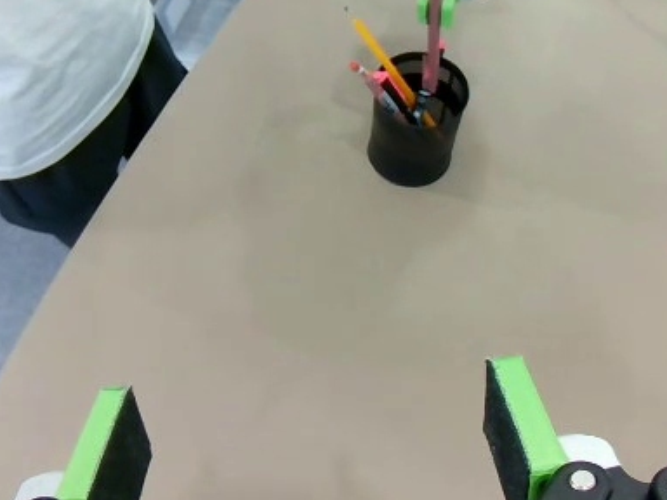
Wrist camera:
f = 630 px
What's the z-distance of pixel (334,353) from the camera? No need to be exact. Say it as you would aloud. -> Fifty-three centimetres.
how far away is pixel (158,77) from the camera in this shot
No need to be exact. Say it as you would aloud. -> Eighty-nine centimetres.
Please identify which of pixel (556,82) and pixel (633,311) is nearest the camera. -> Pixel (633,311).
